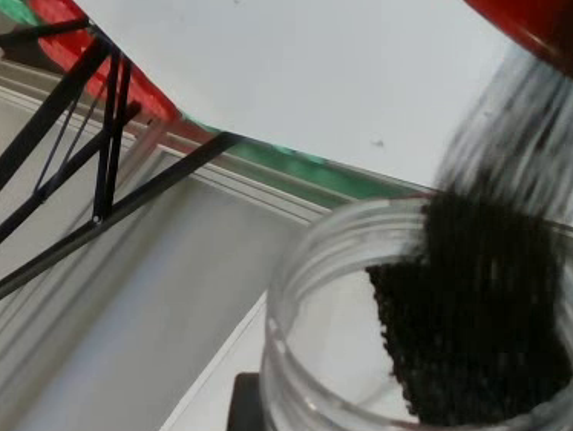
point-to-point distance the surface at [509, 62]–the surface at [253, 63]	23.2 cm
farther item, the surface at [74, 284] vs the surface at [253, 63]	the surface at [74, 284]
measured depth of the surface at [509, 62]	40.1 cm
camera depth of the surface at [141, 341]	102.3 cm
